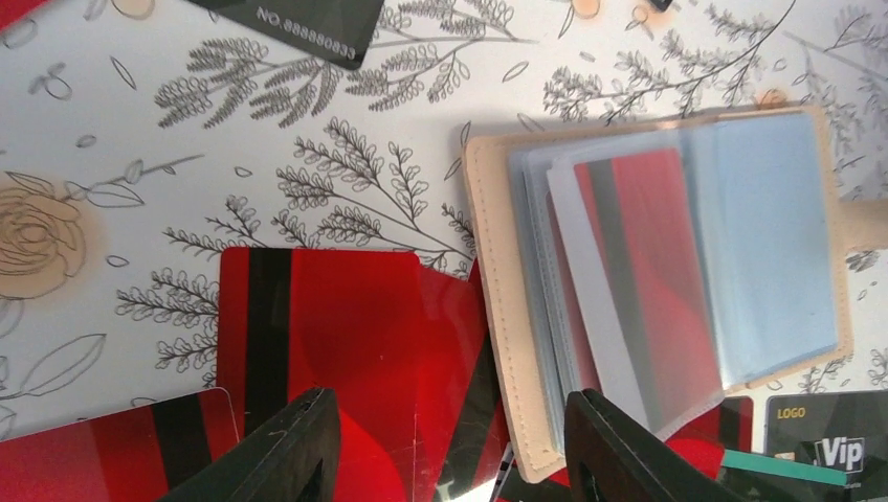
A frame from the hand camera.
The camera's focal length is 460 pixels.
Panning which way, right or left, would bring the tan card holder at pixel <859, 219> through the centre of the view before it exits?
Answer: Right
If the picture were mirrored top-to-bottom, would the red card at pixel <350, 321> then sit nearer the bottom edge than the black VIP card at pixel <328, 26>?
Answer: No
